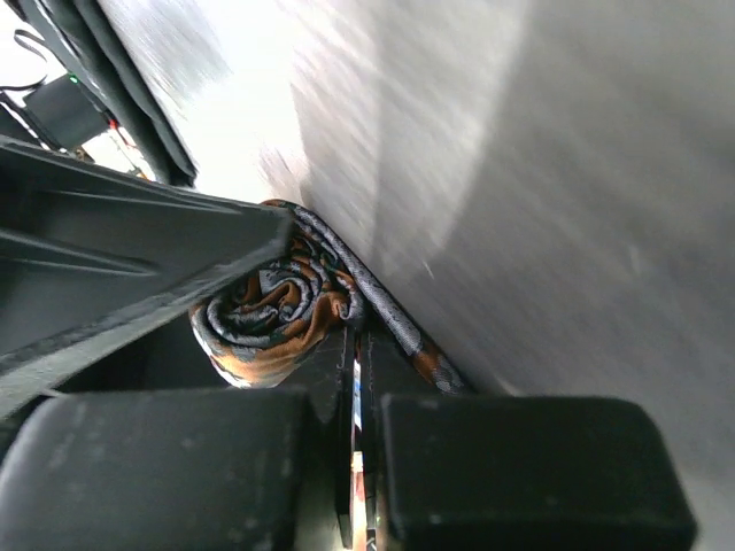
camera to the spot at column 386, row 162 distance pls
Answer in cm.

7.6

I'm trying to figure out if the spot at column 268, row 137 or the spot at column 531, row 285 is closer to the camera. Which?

spot at column 531, row 285

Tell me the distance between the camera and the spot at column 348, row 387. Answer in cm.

9.0

